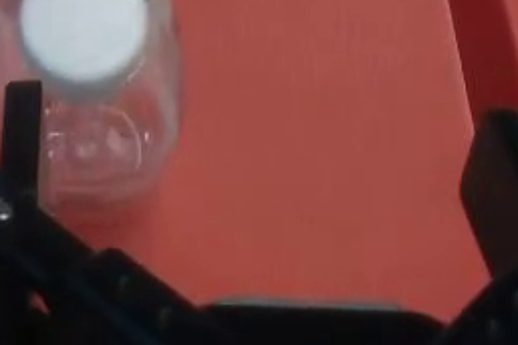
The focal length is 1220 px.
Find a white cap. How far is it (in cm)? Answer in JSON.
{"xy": [81, 19], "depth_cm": 31.0}
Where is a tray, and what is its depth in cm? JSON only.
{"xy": [363, 7], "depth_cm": 53.2}
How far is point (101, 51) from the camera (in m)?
0.310
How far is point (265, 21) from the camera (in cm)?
53.1
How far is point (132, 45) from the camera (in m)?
0.310
